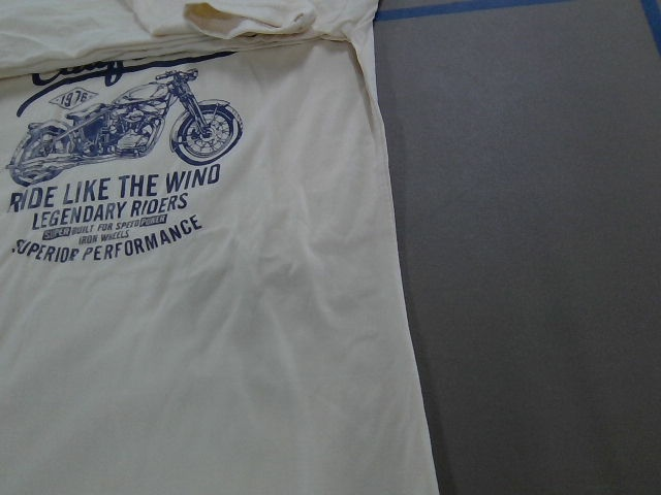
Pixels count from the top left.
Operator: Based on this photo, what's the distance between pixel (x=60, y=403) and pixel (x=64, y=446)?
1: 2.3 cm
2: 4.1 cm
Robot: 1
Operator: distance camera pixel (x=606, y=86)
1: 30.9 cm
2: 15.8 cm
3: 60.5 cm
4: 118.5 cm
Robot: 1
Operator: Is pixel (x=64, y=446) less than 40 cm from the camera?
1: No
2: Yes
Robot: 2
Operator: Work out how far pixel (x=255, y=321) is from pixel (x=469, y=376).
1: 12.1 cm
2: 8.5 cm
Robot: 1
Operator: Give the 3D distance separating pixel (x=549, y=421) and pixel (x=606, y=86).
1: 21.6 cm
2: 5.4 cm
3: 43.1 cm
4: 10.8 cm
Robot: 1
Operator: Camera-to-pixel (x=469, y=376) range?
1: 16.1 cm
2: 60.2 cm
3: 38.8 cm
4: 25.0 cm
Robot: 4
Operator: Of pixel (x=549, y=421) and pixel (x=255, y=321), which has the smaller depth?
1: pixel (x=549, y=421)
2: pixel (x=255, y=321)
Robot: 1
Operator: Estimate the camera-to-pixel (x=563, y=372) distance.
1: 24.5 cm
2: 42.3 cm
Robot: 1
